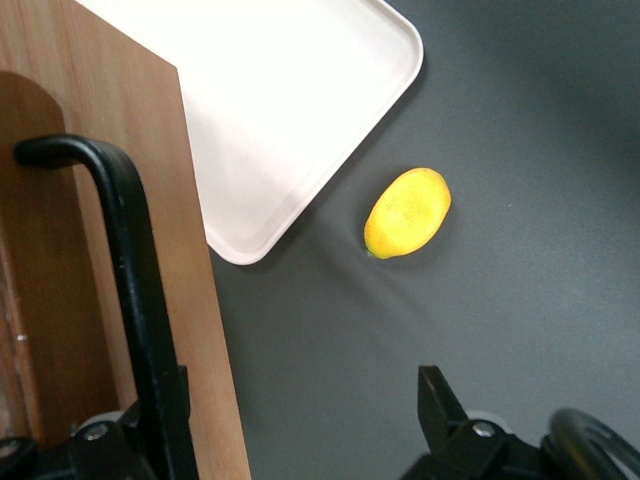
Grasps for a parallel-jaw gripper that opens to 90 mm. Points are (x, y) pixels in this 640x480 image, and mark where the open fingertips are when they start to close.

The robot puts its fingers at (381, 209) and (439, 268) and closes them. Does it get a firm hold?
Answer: No

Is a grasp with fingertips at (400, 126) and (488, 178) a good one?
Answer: No

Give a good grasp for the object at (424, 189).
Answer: [[373, 188], [440, 241]]

